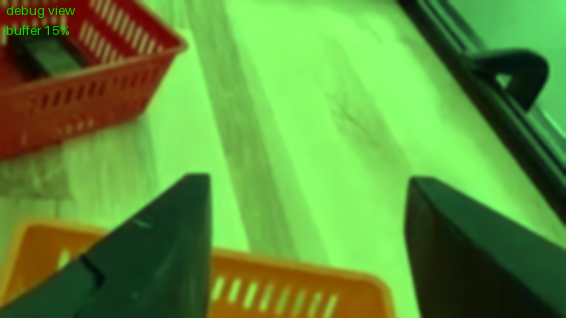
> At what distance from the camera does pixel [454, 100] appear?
21.7 inches
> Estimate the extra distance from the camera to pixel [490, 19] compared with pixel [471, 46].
97.5 inches
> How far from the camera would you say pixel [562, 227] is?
18.3 inches
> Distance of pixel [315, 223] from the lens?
15.5 inches
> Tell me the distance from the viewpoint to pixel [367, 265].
15.0 inches
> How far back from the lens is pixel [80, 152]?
14.8 inches
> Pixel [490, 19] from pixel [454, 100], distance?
106.4 inches
